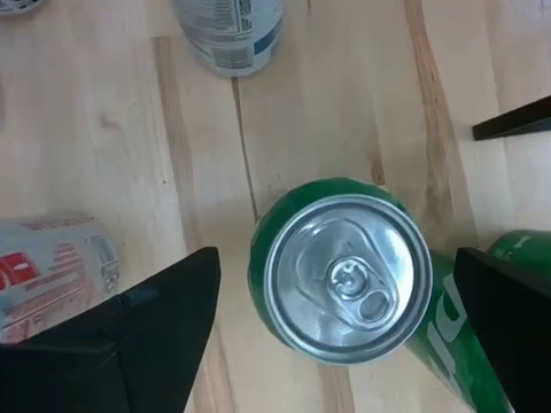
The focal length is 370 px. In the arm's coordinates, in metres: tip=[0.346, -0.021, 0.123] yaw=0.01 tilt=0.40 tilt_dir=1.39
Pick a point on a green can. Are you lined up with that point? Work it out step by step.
Green can: pixel (339, 272)
Where the gripper would land: (344, 262)
Offset right in the picture ≈ -0.002 m
Offset up in the picture ≈ -0.002 m
Picture right, in the arm's axes = (cos(yaw), sin(yaw)) = (cos(0.01), sin(0.01)) = (1.000, 0.010)
Picture up, in the arm's axes = (-sin(yaw), cos(yaw)) = (-0.010, 1.000)
Move = offset right × picture right + offset up × picture up = -0.002 × (1.000, 0.010) + (-0.002) × (-0.010, 1.000) = (-0.002, -0.002) m
Goal = tip + move = (0.346, -0.021) + (-0.002, -0.002) = (0.344, -0.023) m
Distance to move = √((-0.002)² + (-0.002)²) = 0.003 m
Lined up (within 0.02 m)? 0.003 < 0.02, so yes
